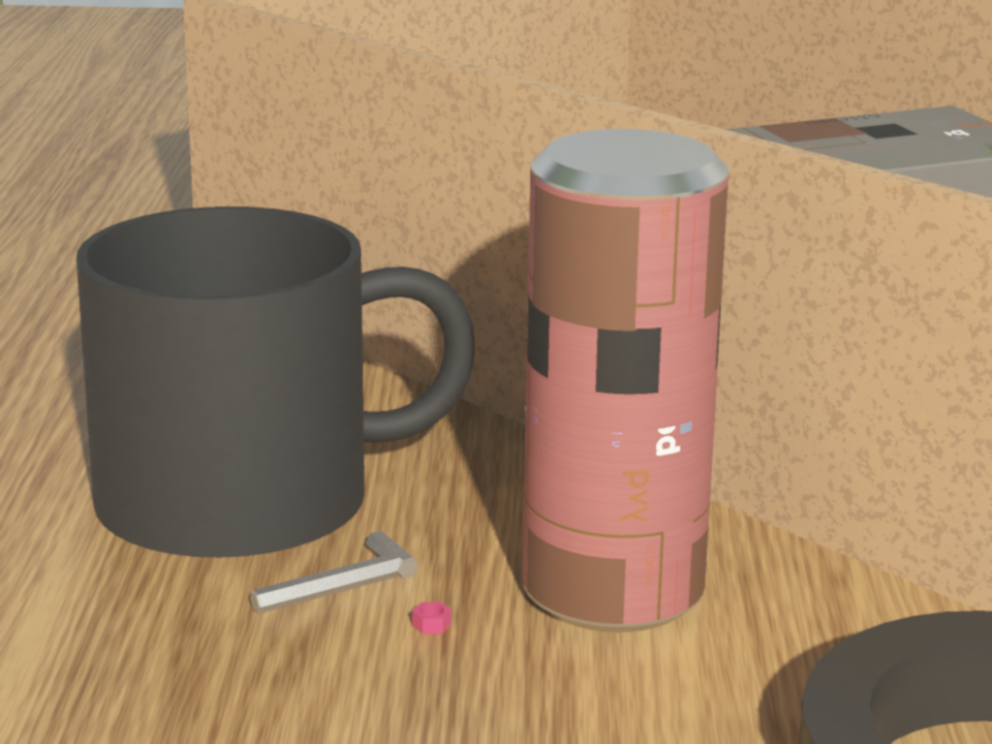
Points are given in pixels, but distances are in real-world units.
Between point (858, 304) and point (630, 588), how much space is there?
10.8cm

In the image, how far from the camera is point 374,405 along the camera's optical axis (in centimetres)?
72.9

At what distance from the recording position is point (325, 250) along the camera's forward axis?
0.657m

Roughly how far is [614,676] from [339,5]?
0.374 meters

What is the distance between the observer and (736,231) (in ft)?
2.046

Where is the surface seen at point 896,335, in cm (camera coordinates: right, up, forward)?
(11.5, 1.0, 59.2)

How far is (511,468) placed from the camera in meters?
0.682

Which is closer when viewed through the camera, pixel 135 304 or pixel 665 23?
pixel 135 304

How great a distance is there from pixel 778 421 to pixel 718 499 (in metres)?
0.040

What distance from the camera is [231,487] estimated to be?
2.011 feet

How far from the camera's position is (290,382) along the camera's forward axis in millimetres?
607

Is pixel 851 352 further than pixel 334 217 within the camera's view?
No

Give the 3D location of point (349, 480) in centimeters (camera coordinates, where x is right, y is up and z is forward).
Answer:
(-4.6, -3.4, 64.0)

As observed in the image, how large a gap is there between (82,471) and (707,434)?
22.1 cm

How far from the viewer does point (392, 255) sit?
741mm

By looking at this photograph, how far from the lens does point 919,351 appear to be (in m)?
0.587

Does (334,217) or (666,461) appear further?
(334,217)
